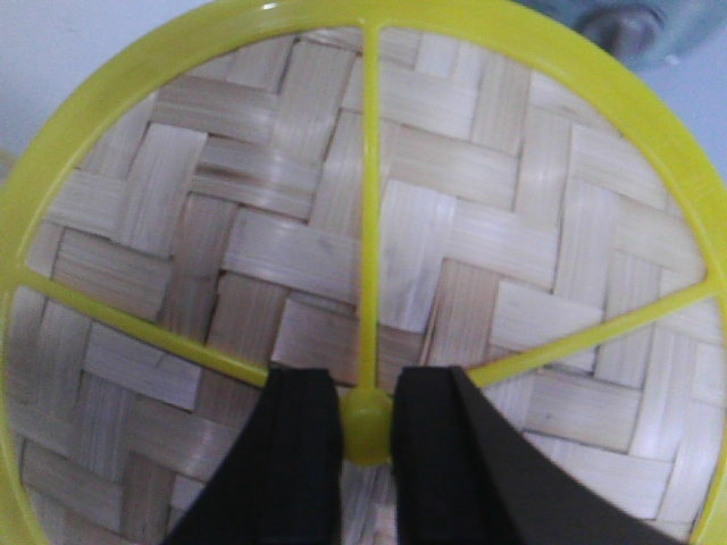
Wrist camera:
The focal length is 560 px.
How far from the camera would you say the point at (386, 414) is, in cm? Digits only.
10.9
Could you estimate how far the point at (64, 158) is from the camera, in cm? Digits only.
13.8
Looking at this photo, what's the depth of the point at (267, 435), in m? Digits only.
0.090
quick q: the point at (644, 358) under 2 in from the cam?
No.
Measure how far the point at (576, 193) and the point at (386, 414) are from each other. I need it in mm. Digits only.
73
